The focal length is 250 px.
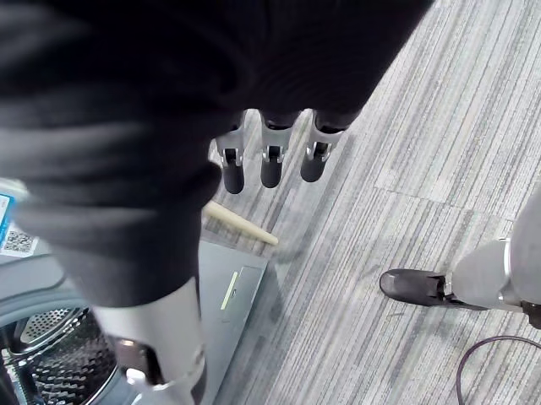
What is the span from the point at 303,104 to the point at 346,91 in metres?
0.013

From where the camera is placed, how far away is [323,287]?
24.78 inches

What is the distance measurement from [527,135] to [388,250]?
364 mm

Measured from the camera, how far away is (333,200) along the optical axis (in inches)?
26.27

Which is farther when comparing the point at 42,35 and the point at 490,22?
the point at 490,22

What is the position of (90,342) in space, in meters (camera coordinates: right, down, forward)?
(-0.384, 0.284, 0.565)

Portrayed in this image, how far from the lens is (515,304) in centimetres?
27.1

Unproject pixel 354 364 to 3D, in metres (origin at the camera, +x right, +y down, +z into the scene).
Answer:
(0.201, 0.334, 0.566)

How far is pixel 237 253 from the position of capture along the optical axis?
58.2cm

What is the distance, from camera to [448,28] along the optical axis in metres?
0.629

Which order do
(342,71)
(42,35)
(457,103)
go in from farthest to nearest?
(457,103)
(342,71)
(42,35)

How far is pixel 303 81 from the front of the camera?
0.213ft

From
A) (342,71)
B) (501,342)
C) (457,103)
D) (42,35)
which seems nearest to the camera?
(42,35)

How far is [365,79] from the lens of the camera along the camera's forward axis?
0.072 metres

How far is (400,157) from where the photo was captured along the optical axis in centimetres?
61.4

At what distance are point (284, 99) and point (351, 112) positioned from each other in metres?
0.032

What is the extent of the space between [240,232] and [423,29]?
29.15 inches

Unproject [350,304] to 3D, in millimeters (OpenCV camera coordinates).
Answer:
(201, 209, 594)

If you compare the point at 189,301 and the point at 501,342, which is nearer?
the point at 189,301

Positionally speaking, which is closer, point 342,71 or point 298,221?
point 342,71

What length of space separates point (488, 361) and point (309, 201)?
0.487m

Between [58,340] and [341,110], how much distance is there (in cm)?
74.0

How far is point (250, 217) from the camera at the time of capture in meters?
0.796
